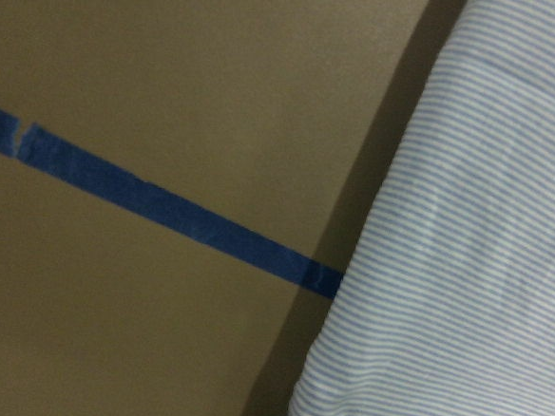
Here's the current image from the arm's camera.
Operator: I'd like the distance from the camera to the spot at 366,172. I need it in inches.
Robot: 6.0 in.
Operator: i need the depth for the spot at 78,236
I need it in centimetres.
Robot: 12.7 cm.
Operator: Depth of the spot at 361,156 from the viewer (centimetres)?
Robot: 15.1 cm.
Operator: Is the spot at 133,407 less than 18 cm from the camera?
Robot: Yes.
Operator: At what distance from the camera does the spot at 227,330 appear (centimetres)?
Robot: 14.6 cm.
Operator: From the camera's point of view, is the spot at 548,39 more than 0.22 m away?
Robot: No.
